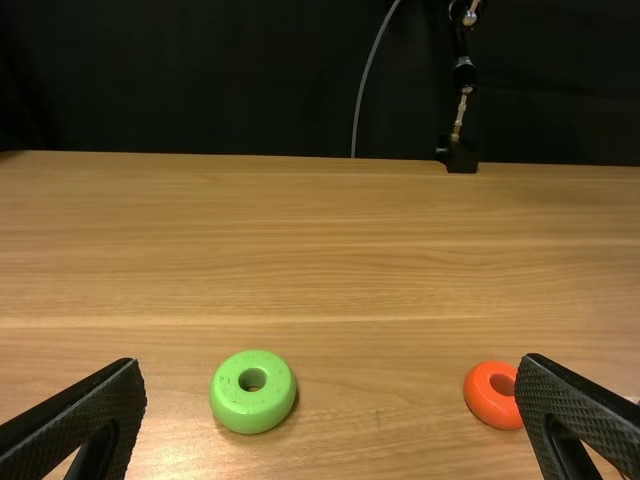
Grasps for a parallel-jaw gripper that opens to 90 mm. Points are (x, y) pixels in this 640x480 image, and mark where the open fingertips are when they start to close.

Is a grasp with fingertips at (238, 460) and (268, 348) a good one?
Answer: Yes

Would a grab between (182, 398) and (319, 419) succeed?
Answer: Yes

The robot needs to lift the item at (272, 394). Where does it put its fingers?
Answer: [[192, 404], [310, 389]]

